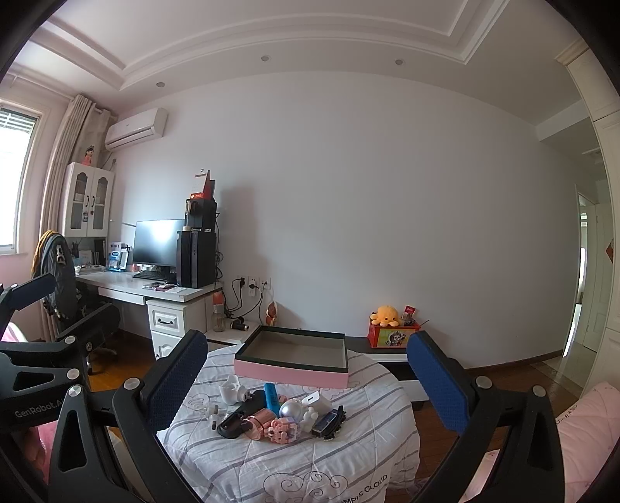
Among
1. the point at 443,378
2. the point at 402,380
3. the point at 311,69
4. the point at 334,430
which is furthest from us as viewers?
the point at 311,69

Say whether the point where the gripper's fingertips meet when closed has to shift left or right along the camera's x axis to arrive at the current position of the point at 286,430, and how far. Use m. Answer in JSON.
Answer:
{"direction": "left", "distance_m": 0.032}

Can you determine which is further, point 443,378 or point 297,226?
point 297,226

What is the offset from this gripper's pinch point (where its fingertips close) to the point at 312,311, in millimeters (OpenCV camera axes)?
(53, 294, 1553)

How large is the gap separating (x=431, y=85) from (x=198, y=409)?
8.457ft

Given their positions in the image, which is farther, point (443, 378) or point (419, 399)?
point (419, 399)

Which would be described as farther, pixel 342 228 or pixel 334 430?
pixel 342 228

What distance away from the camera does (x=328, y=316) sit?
1674 mm

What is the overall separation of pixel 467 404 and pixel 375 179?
1728mm

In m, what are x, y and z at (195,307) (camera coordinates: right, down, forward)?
(-0.661, 0.253, 1.315)

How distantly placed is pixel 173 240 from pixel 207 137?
3.007 ft

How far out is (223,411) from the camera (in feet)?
1.279

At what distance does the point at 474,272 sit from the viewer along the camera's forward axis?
1549 mm

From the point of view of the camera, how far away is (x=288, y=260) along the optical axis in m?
1.677

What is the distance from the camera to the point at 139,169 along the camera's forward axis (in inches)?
70.02

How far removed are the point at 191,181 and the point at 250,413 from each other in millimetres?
1852

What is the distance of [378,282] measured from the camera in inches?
64.10

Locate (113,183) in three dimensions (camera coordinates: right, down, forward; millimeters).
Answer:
(-2047, -872, 1825)

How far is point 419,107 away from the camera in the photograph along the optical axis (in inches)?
59.11

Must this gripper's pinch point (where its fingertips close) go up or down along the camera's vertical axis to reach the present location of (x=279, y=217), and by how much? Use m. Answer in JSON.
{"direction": "up", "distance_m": 0.376}

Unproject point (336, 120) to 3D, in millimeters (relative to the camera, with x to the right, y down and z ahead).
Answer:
(237, -1116, 1585)

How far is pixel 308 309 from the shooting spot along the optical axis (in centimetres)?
168.4

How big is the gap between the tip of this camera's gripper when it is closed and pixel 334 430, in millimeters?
350

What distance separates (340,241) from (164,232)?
1326 millimetres

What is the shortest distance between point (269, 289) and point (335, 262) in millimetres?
507

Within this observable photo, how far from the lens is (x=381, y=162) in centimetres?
157.6

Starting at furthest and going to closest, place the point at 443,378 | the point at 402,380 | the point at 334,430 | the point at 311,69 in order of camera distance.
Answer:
1. the point at 311,69
2. the point at 402,380
3. the point at 334,430
4. the point at 443,378
